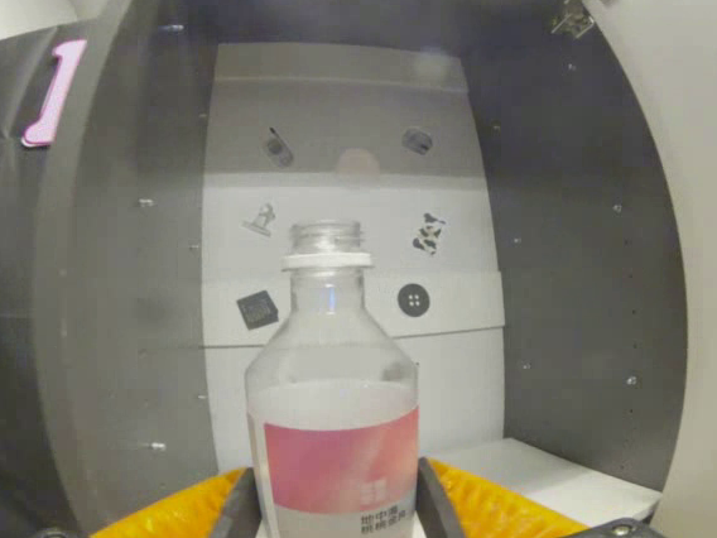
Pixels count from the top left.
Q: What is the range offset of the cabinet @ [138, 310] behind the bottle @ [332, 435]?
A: about 12.0cm
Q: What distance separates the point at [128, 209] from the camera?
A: about 21.4cm
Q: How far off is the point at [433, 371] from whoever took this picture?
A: about 49.9cm
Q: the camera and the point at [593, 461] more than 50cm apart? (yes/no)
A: no
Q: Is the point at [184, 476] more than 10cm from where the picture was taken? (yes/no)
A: yes
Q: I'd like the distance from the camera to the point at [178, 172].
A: about 34.6cm
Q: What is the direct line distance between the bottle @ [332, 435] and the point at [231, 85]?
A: about 57.2cm
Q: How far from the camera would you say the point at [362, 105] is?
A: about 55.6cm
